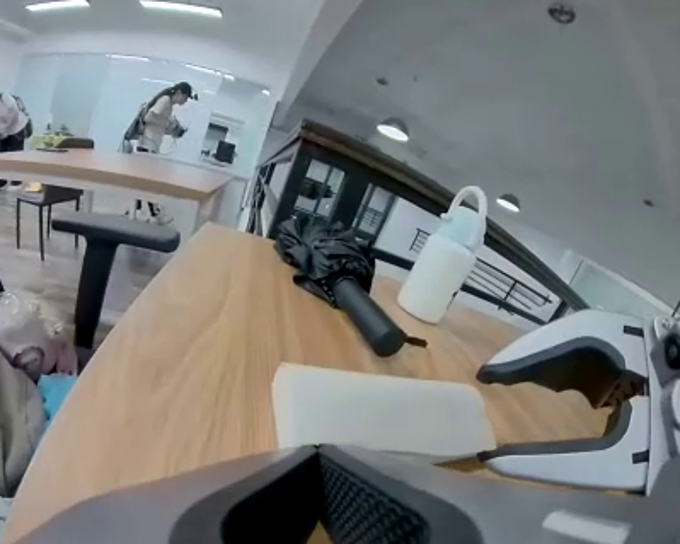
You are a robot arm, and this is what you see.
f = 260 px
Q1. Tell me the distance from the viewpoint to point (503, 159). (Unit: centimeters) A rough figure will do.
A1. 473 cm

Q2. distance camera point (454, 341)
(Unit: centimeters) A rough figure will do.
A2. 36 cm

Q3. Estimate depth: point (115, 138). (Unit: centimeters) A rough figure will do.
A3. 344 cm

